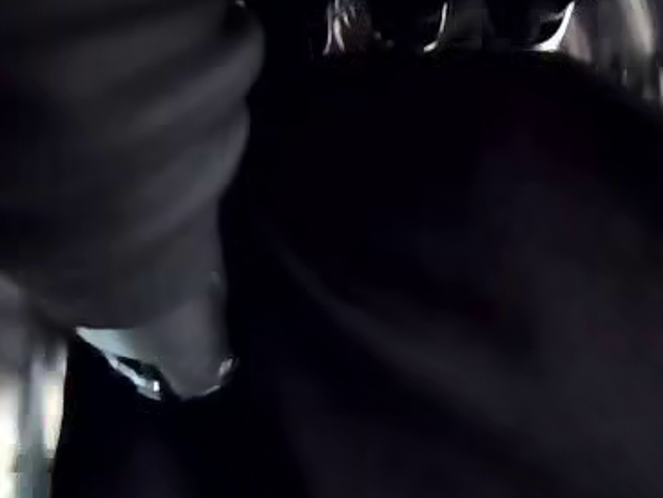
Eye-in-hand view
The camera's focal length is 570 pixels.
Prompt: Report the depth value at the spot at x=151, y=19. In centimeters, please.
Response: Roughly 6.7 cm

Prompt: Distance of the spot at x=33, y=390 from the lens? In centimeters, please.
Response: Roughly 14.9 cm

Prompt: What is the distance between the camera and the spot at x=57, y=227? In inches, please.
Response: Roughly 3.0 in

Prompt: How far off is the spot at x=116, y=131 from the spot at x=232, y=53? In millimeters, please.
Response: Roughly 17 mm

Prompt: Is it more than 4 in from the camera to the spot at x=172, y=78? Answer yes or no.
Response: No

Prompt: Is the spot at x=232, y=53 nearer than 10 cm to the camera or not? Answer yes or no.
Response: Yes

